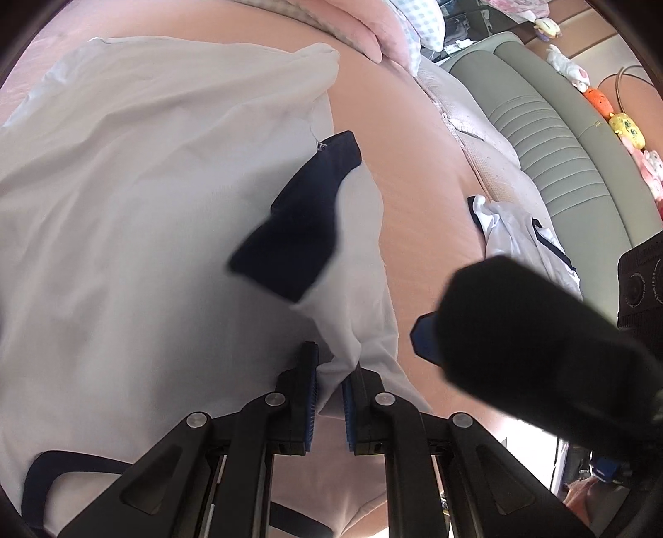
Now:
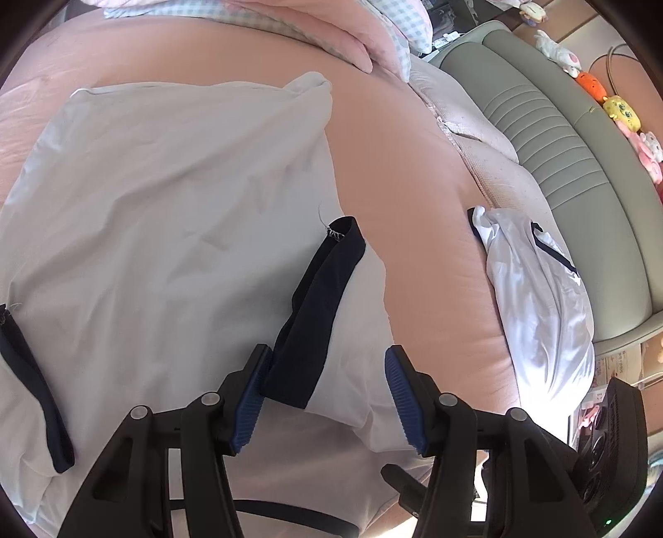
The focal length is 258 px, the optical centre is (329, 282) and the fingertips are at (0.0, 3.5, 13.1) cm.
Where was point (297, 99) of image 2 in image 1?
[303, 59]
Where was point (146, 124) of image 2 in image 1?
[150, 65]
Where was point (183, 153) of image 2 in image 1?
[180, 86]
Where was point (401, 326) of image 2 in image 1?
[393, 291]
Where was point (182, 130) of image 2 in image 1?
[184, 70]
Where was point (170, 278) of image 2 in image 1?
[139, 179]
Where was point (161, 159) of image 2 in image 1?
[157, 89]
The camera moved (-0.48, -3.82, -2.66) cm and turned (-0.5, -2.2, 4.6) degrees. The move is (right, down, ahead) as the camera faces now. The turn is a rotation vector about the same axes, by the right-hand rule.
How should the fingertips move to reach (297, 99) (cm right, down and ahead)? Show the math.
In image 1: (303, 59)
Lens distortion: too large to triangulate
Estimated depth ≈ 21.1 cm
Right of the camera ≈ -3.2 cm
Down from the camera ≈ -18.6 cm
From the fingertips = (right, down, depth) - fingertips = (-3.2, -18.6, 21.1) - (0.0, 3.5, 13.1) = (-3.2, -22.1, 8.0) cm
Between the fingers? no
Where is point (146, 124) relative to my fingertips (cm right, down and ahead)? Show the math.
In image 1: (150, 65)
Lens distortion: too large to triangulate
Estimated depth ≈ 14.7 cm
Right of the camera ≈ -15.7 cm
Down from the camera ≈ -13.6 cm
From the fingertips = (right, down, depth) - fingertips = (-15.7, -13.6, 14.7) - (0.0, 3.5, 13.1) = (-15.7, -17.1, 1.6) cm
Between the fingers? no
